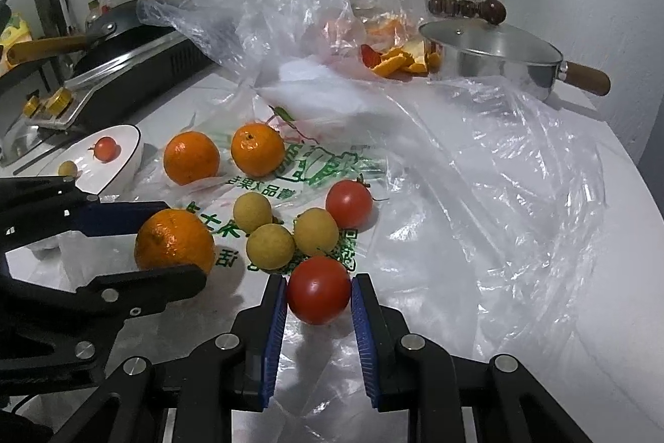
If a robot cleared objects in order of distance from the camera, nearest first, would the dark red tomato @ (318, 295) be cleared before the pot lid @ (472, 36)? Answer: yes
To keep a tool well away from the pot lid, on which side of the dark red tomato @ (318, 295) should it wait, left or right in the image? Answer: left
Starting at the pot lid in the picture, which direction, left or right, leads horizontally to the dark red tomato @ (318, 295)? Answer: left
If the camera moved only as far as the dark red tomato @ (318, 295) is away, would it still fall short of the pot lid? Answer: yes
